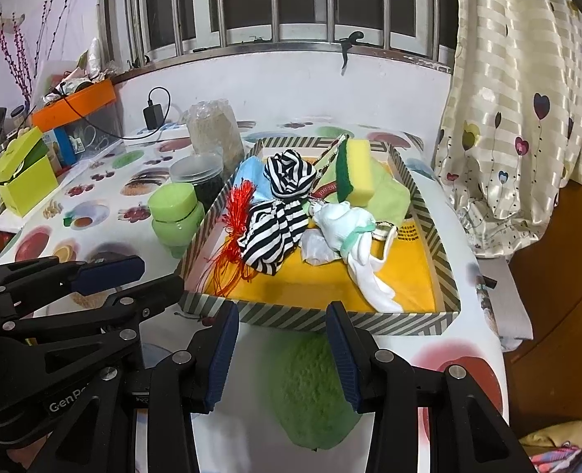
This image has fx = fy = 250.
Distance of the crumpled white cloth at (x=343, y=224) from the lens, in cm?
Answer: 20.0
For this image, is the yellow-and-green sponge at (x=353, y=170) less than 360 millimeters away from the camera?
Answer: Yes
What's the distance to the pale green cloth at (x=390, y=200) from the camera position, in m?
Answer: 0.252
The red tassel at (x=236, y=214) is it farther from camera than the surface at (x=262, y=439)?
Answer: Yes
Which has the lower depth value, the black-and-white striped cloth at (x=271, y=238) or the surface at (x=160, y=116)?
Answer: black-and-white striped cloth at (x=271, y=238)
